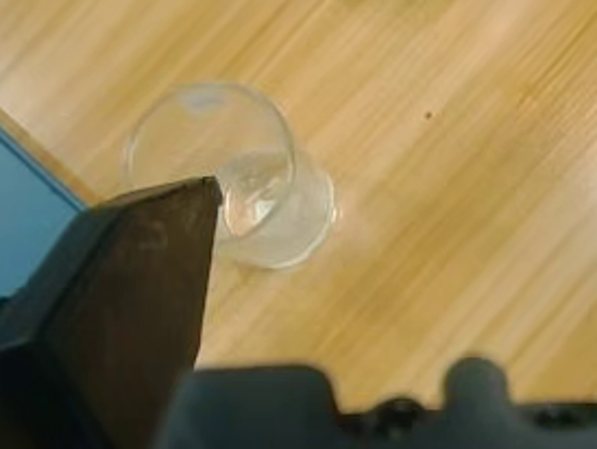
Input: Which has the larger depth value, the point at <245, 105> or the point at <57, 269>?
A. the point at <245, 105>
B. the point at <57, 269>
Output: A
Input: camera to the point at <589, 247> distance pls
A. 46.1 cm
B. 30.5 cm
Output: B
Input: In three-dimensional space, how far apart are the point at <589, 247> and the point at <351, 205>?
A. 12.7 cm
B. 3.2 cm
C. 1.6 cm
D. 6.4 cm
Output: A
